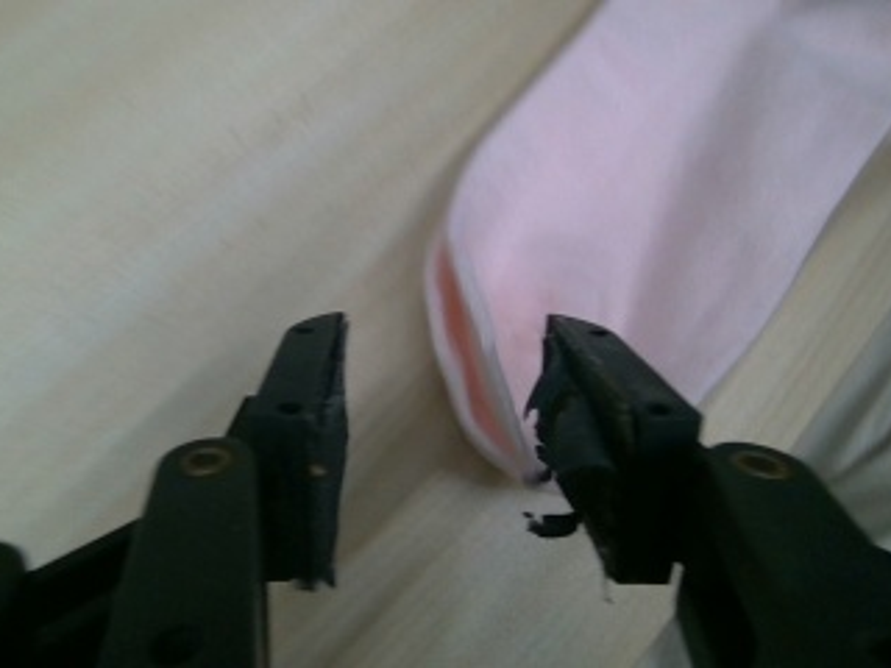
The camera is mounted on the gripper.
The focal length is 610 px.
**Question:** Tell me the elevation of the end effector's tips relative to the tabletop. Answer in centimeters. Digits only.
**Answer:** 2.9

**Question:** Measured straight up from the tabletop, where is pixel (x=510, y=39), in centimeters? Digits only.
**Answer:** 0.0

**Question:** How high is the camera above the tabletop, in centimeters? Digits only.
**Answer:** 13.9

